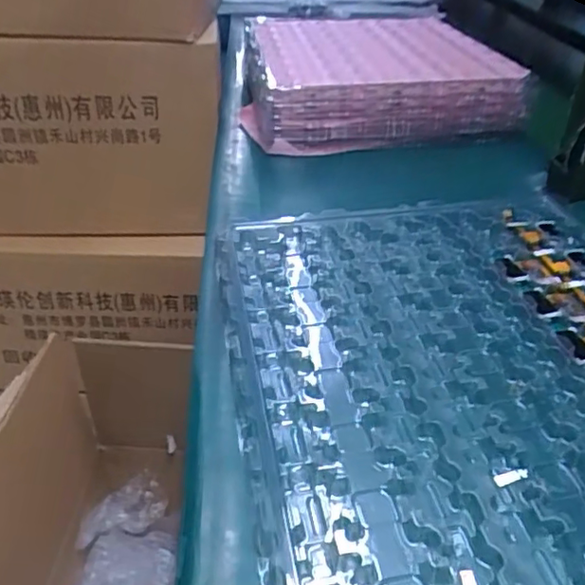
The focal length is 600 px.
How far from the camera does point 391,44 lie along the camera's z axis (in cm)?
85.3

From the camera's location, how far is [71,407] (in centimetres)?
77.6

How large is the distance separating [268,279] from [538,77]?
0.425m

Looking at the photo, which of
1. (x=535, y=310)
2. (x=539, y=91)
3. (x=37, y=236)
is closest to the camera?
(x=535, y=310)

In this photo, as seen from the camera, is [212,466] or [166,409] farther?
[166,409]

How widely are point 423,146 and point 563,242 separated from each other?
0.253 metres

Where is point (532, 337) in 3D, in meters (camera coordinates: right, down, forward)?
(0.156, 0.029, 0.395)

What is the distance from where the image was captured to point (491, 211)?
526 mm

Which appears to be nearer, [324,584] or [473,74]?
[324,584]

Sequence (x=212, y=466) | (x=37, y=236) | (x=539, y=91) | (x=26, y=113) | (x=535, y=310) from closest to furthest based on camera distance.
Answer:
(x=212, y=466)
(x=535, y=310)
(x=539, y=91)
(x=26, y=113)
(x=37, y=236)

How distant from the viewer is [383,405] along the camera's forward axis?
0.348 meters

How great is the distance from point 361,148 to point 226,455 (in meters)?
0.453

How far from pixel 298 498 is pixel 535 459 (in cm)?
12.6

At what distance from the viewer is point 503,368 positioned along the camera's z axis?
1.225 ft

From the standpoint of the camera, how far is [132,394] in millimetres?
759

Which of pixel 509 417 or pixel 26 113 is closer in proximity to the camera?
pixel 509 417

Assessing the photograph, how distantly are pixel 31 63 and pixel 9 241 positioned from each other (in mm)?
237

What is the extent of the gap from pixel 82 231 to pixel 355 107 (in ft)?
1.400

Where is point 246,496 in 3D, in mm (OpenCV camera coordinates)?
(-22, 101, 299)

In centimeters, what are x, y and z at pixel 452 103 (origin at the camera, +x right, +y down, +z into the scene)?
(18.1, -21.3, 68.0)

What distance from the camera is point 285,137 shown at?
663 millimetres

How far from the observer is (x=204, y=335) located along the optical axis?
403mm

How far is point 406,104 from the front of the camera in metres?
0.673
